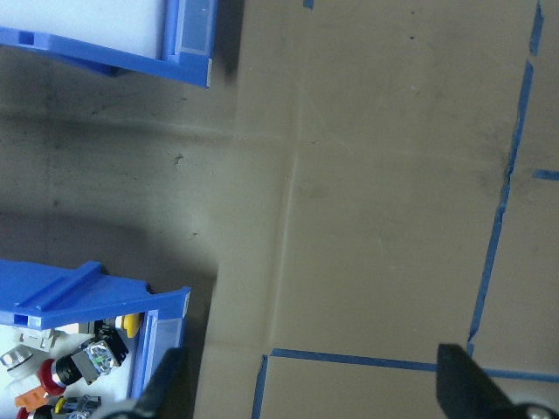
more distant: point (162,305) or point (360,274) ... Point (360,274)
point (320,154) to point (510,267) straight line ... 10.0 inches
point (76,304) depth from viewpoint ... 13.9 inches
